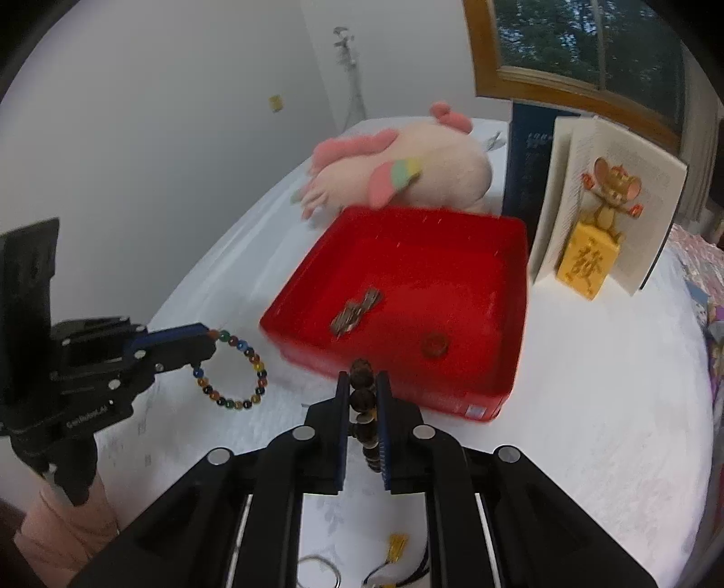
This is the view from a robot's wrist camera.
Is pixel [349, 496] less than 9 centimetres out from the lens?
No
I'd like the distance from the camera to pixel [436, 275]. Measure in cm. A rough figure will do. Say it as you would aloud.
Thirty-five centimetres
Is pixel [552, 292] at a shallower depth than pixel [228, 349]?
Yes
How far into the scene is pixel [264, 415], counting from the camera? Measure in cm. A rough figure will do. Say it as you would aloud.
Twenty-eight centimetres
